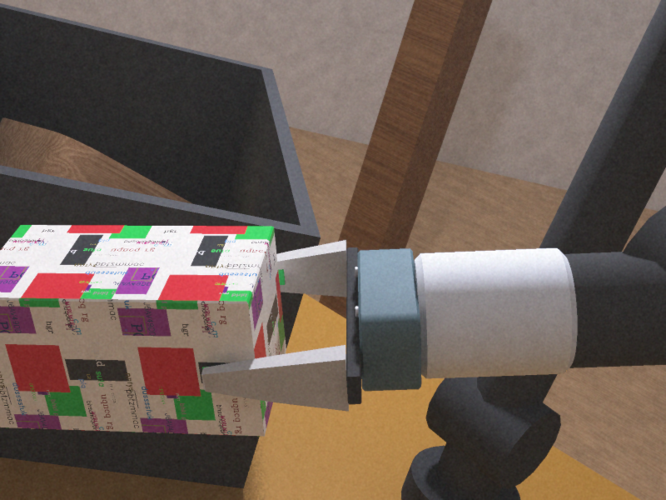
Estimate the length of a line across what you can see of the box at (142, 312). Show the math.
True span ≈ 9.8 cm
Edges: (142, 432), (143, 226)
Span in pixels = √((143 − 142)² + (432 − 226)²) = 206 px
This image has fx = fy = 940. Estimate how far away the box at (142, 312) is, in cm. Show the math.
Depth = focal length × true span ÷ span in pixels = 940 × 9.8 ÷ 206 = 44.7 cm
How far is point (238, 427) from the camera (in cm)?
43.6
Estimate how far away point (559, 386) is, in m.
2.66
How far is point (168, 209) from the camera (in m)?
0.61
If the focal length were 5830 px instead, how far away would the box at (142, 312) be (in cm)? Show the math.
Depth = focal length × true span ÷ span in pixels = 5830 × 9.8 ÷ 206 = 277.3 cm
